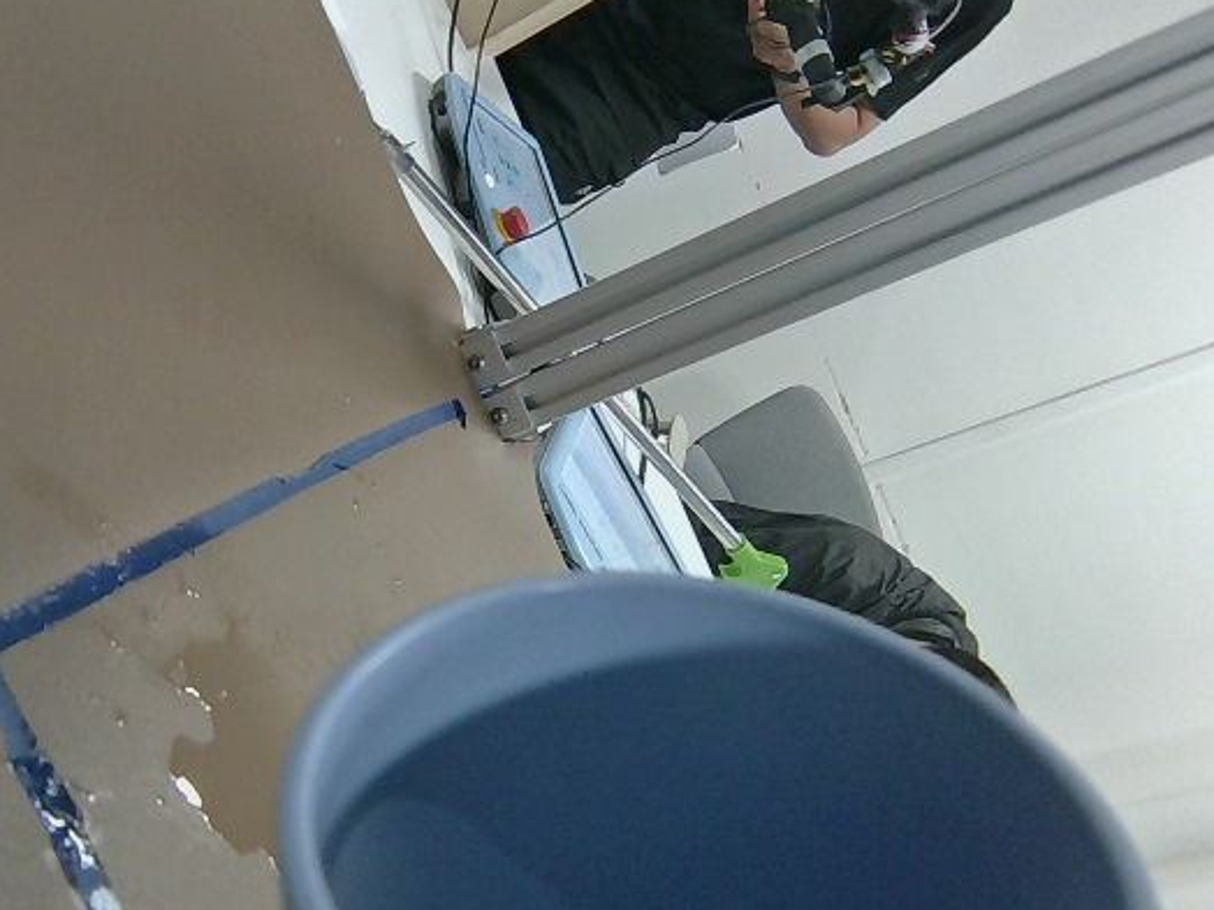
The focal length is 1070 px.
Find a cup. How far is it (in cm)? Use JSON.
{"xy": [703, 830], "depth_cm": 15.1}
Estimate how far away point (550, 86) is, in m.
1.53
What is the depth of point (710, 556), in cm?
125.0
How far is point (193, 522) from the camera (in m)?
0.37
